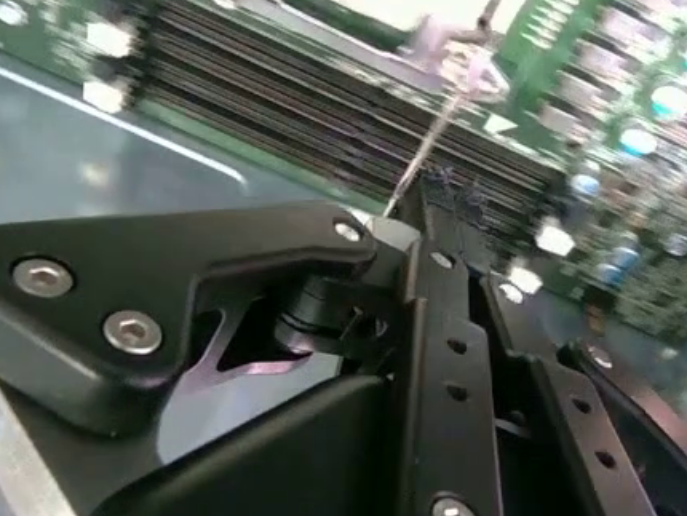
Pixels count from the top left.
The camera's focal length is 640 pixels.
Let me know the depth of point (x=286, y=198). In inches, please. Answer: 8.7
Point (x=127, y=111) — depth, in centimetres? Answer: 21.8
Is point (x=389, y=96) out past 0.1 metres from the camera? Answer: yes
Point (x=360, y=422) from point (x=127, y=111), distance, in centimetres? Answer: 17.1
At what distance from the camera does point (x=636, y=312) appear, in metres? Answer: 0.229
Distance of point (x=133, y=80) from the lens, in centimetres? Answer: 20.1
